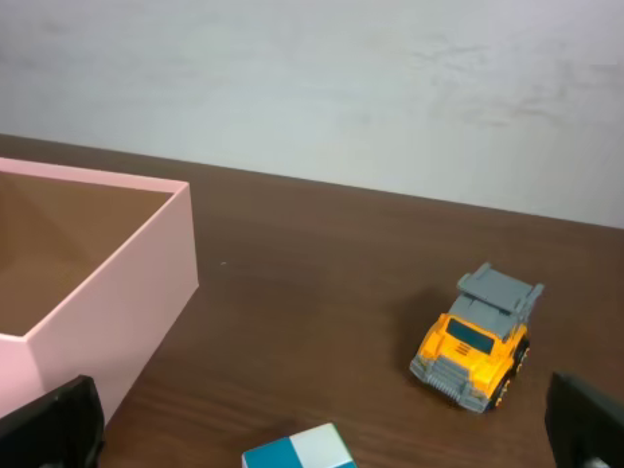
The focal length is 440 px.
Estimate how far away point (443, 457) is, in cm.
27.2
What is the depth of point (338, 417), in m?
0.293
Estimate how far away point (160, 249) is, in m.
0.317
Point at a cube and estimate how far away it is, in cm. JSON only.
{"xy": [305, 457], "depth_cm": 21.1}
